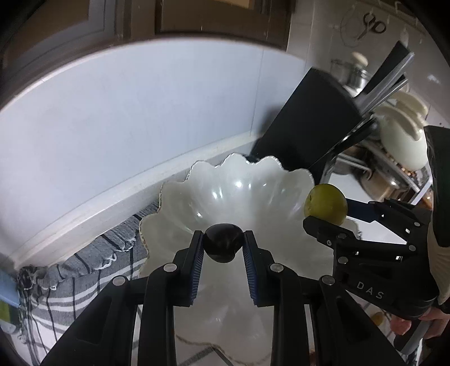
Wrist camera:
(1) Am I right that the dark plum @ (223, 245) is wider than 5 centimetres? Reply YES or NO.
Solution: NO
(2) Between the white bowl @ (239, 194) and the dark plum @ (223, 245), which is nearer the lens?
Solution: The dark plum
